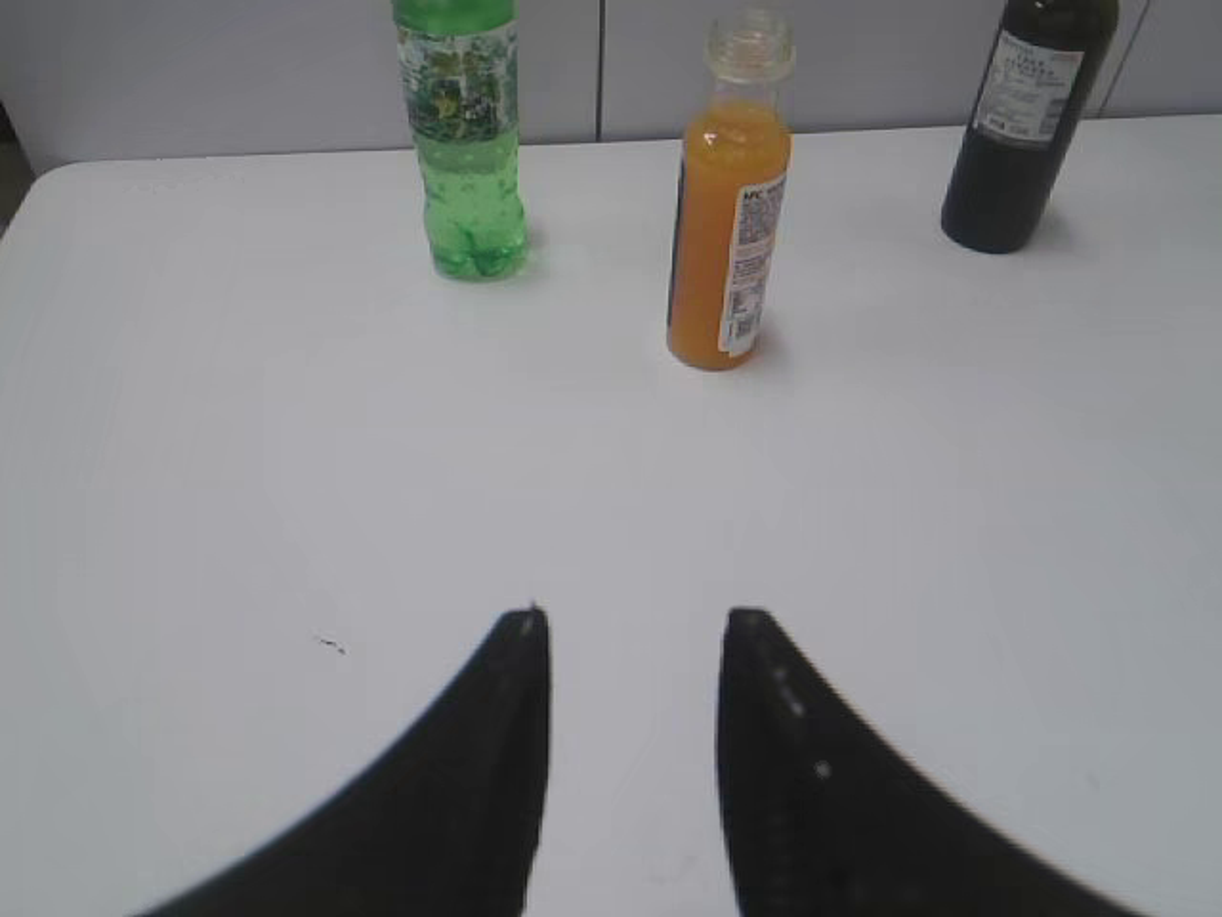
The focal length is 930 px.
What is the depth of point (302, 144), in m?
0.661
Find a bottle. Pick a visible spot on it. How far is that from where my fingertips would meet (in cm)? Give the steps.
Where the fingertips would meet: at (635, 683), depth: about 12.0 cm
Bottle: at (1051, 48), depth: about 50.8 cm
Forward = object depth - fingertip depth = 50.8 - 12.0 = 38.8 cm
Right of the fingertips: about 23.0 cm
Down from the fingertips: about -23.7 cm
Distance = sqrt(forward^2 + right^2 + down^2) = sqrt(38.8^2 + 23.0^2 + (-23.7)^2) = 51.0 cm
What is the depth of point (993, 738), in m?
0.375
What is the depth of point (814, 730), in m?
0.087
